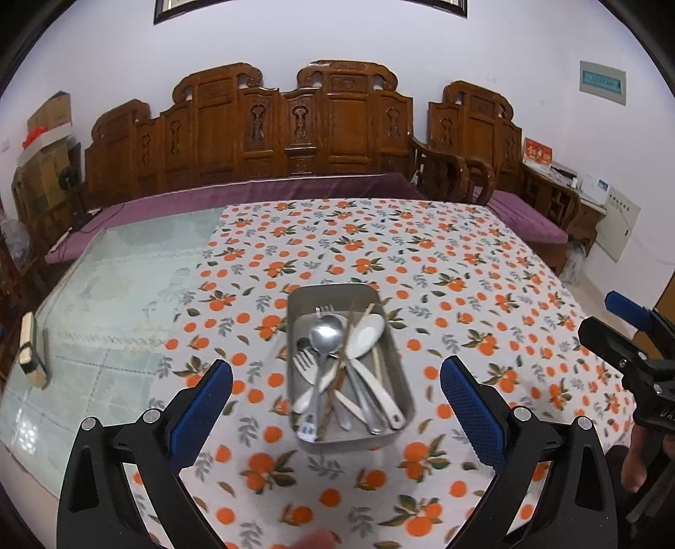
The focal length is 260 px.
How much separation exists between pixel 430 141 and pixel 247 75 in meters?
1.068

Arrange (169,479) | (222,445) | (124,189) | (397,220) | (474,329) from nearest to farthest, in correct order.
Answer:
(169,479) < (222,445) < (474,329) < (397,220) < (124,189)

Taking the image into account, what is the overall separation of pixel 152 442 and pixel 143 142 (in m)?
1.696

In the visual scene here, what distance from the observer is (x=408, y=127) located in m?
1.167

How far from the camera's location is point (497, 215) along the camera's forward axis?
3.028ft

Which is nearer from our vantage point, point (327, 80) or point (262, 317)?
point (262, 317)

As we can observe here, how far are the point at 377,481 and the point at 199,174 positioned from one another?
148.4cm

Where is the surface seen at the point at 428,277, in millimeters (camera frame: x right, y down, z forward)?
(171, -19, 463)

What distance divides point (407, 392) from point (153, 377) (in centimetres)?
33.7

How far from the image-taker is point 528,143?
1.184 meters

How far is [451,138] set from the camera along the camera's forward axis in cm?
120.5

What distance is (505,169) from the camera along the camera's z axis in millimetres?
1273

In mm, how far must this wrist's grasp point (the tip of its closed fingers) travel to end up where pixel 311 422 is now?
165

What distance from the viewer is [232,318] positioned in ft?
1.228

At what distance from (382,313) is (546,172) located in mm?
1851

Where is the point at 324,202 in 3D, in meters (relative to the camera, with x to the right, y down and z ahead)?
(-0.034, -0.237, 0.700)

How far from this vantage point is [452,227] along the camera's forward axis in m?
0.627

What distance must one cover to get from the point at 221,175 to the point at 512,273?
135.3cm

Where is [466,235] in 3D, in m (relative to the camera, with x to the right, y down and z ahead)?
(0.334, -0.135, 0.600)

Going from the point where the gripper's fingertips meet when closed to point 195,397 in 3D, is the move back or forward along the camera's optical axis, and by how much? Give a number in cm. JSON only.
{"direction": "back", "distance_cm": 5.2}

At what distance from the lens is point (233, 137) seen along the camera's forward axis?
1.111 meters

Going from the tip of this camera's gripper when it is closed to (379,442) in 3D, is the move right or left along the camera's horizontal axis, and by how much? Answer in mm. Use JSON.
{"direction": "right", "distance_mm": 43}

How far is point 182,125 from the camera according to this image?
40.42 inches

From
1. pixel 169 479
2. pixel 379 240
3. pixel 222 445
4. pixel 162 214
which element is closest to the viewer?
pixel 169 479

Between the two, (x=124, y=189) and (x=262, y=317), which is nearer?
(x=262, y=317)

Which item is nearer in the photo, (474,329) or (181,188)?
(474,329)

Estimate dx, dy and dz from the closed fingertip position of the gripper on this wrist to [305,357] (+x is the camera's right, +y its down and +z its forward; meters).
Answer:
(-0.038, 0.049, 0.175)
